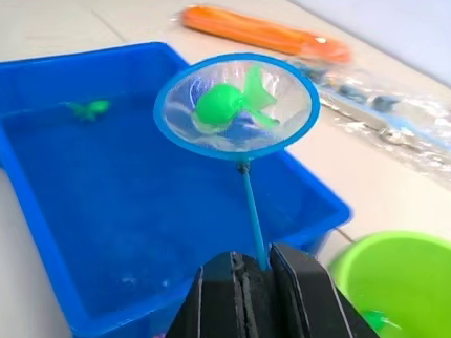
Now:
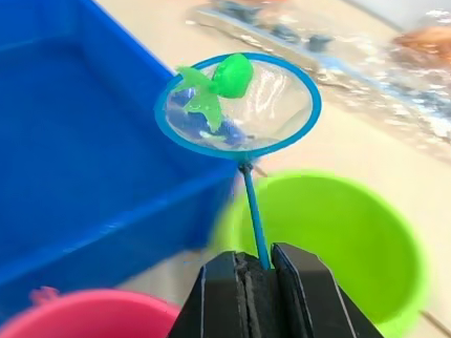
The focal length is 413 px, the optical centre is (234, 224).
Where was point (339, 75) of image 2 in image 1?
[407, 135]
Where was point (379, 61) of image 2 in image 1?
[446, 123]
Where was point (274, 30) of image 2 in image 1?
[340, 90]
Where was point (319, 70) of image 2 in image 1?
[387, 130]
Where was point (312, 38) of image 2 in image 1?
[377, 98]
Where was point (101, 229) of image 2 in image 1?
hidden
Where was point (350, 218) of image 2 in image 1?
[449, 284]
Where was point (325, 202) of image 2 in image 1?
[423, 265]
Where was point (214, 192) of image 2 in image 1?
[308, 249]
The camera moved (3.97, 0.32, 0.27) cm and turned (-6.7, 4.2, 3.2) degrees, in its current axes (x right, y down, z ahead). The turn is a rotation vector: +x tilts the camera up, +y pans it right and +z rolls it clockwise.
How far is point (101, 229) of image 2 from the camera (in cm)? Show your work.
Same point in image 1: hidden, so can't triangulate
Depth ≈ 21.4 cm
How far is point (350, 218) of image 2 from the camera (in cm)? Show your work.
Same point in image 1: (449, 284)
Lens distortion: small
Corrected for the turn = (449, 284) rotated by (6.7, -4.2, -3.2) degrees = (412, 223)
Shift in x = 412 - 350 = 62 px
Pixels from centre = 412 - 234 = 178 px
Depth = (focal length * move right - pixels from centre * move ahead) / shift = (413 * 3.97 - 178 * 0.27) / 62 = (1639.61 - 48.06) / 62 = 1591.55 / 62 = 25.7 cm
